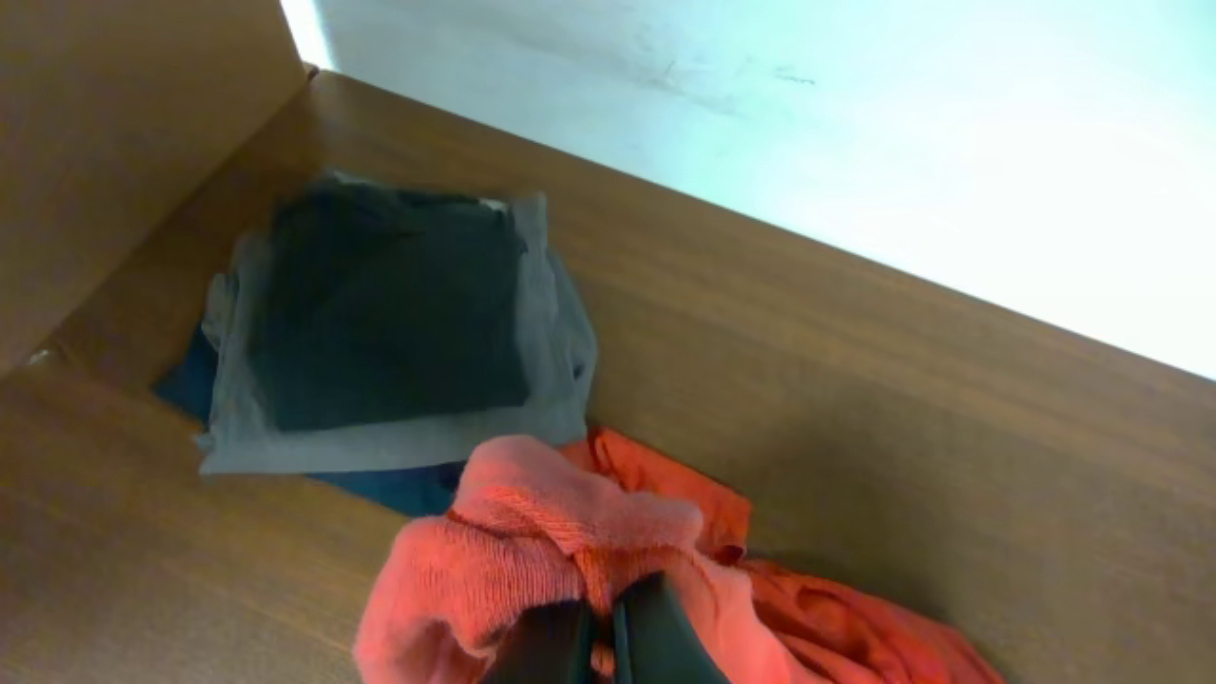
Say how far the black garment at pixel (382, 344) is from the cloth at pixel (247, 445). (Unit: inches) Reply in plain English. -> My estimate is 4.3 inches.
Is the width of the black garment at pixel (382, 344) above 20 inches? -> No
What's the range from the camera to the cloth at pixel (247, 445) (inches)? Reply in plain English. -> The depth is 16.1 inches.
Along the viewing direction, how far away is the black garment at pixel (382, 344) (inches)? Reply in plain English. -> Around 17.1 inches.
